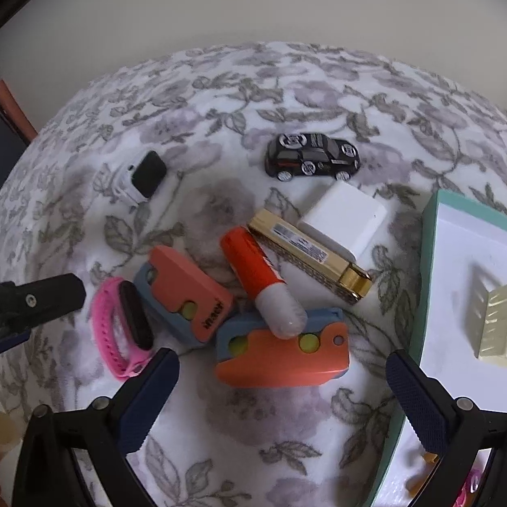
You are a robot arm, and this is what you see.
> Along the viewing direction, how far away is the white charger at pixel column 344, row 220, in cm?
13.7 cm.
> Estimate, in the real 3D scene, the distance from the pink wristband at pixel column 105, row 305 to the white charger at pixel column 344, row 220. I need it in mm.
163 mm.
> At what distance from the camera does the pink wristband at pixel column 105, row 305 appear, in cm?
13.8 cm.
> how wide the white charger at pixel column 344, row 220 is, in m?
0.038 m.
